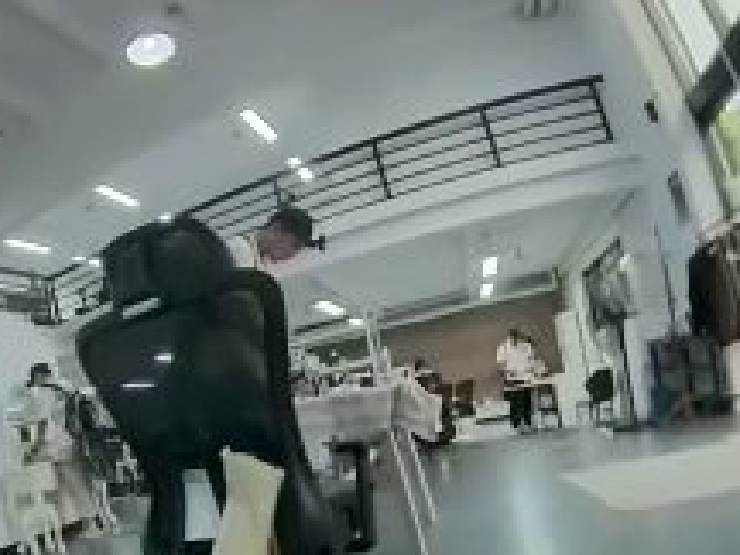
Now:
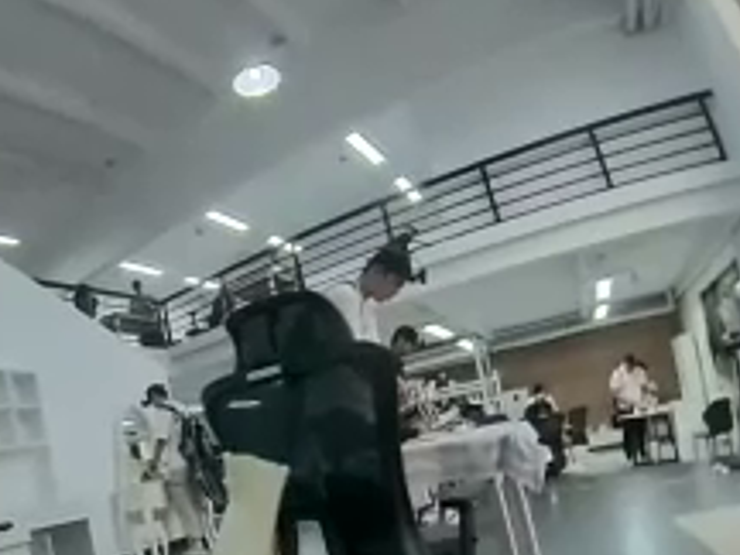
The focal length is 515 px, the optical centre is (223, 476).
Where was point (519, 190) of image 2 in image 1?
[410, 166]
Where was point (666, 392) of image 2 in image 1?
[550, 364]
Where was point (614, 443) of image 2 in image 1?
[501, 415]
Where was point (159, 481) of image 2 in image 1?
[47, 462]
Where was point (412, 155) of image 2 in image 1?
[305, 133]
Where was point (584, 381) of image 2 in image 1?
[469, 358]
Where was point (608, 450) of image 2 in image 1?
[494, 421]
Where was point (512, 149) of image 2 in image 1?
[403, 127]
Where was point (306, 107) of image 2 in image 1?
[200, 80]
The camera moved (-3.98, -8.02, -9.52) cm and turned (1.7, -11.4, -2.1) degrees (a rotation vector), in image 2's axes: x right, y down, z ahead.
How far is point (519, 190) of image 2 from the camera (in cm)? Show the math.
Same point in image 1: (410, 166)
Lens distortion: too large to triangulate
Depth ≈ 456.0 cm
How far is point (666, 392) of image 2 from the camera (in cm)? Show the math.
Same point in image 1: (550, 364)
Lens distortion: too large to triangulate
Depth ≈ 518.0 cm
